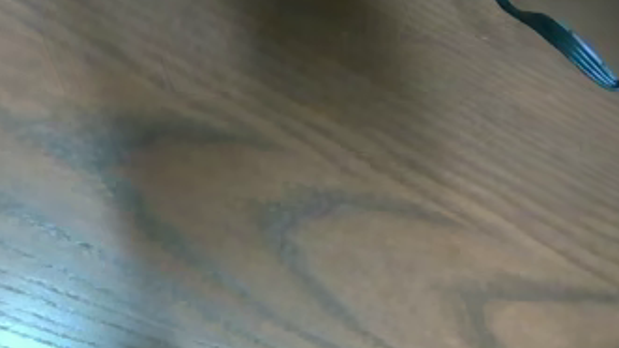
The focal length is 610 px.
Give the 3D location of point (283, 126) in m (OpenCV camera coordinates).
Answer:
(-0.013, -0.023, 0.291)

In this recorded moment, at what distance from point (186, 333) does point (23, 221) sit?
0.086 m

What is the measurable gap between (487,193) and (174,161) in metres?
0.161

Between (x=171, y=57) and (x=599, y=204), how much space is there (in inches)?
9.57

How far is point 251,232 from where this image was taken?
282 mm

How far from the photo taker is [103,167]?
265 mm

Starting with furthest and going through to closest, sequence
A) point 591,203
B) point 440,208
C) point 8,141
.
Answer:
point 591,203 > point 440,208 > point 8,141

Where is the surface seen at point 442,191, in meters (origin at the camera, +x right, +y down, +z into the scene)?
(0.067, 0.009, 0.313)

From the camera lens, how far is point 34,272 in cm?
25.3

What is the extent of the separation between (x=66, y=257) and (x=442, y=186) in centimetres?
18.4

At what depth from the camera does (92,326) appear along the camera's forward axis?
0.845 feet

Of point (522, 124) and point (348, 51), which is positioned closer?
point (348, 51)

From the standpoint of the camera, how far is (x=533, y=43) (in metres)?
0.337

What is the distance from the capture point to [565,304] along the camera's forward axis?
329mm

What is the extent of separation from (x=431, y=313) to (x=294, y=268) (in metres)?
0.075

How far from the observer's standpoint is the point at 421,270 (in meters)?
0.306

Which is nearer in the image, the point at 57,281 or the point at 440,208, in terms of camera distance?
the point at 57,281

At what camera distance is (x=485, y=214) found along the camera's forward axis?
31.9 cm

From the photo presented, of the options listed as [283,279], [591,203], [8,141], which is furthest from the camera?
[591,203]

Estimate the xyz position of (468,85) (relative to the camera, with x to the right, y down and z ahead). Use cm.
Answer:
(8.3, -4.6, 32.3)

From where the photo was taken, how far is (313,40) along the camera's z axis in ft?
0.982

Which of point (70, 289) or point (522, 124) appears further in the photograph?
point (522, 124)
